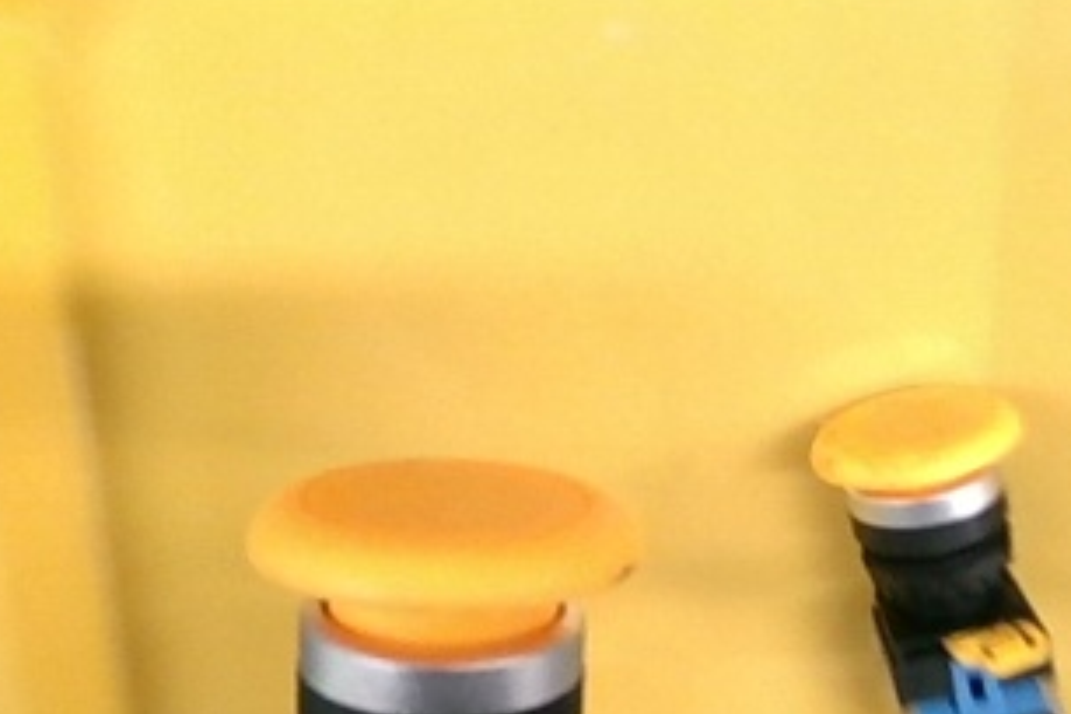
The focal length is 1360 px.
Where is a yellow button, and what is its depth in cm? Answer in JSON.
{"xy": [908, 442], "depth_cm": 24.5}
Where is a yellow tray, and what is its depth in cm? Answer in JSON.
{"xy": [589, 138], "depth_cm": 26.2}
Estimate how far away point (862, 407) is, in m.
0.27
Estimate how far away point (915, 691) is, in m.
0.25
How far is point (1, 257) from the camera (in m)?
0.26
